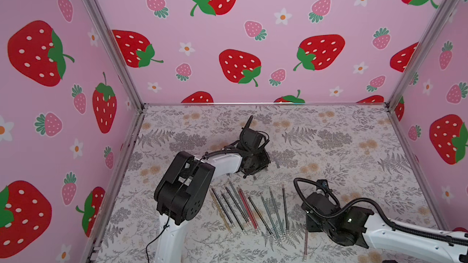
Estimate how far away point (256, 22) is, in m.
0.979
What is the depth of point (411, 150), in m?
1.133
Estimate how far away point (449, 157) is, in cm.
91.3
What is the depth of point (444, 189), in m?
0.937
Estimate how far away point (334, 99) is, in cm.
125.8
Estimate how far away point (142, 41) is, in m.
1.029
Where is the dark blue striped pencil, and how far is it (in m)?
(222, 193), 0.962 m
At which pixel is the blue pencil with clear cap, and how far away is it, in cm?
(244, 212), 91.2 cm
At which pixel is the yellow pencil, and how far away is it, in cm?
(214, 197), 94.7 cm
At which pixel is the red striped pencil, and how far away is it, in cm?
(254, 221), 88.9 cm
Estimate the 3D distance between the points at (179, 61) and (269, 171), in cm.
58.2
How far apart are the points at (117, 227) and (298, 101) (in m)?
0.903
